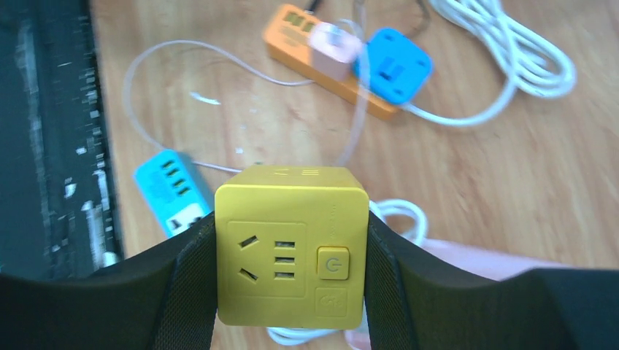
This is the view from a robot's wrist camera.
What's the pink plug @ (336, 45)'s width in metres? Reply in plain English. The pink plug @ (336, 45) is roughly 0.044 metres across.
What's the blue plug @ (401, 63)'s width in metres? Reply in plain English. The blue plug @ (401, 63) is roughly 0.064 metres across.
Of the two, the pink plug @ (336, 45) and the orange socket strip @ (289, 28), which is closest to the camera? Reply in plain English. Between the pink plug @ (336, 45) and the orange socket strip @ (289, 28), the lens is nearest to the pink plug.
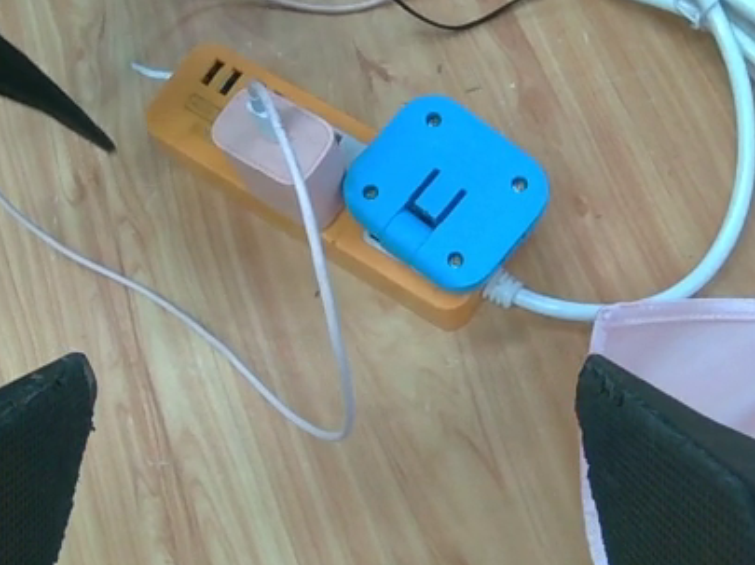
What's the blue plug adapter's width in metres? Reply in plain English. The blue plug adapter is roughly 0.064 metres across.
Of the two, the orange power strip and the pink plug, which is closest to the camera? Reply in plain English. Between the orange power strip and the pink plug, the lens is nearest to the pink plug.
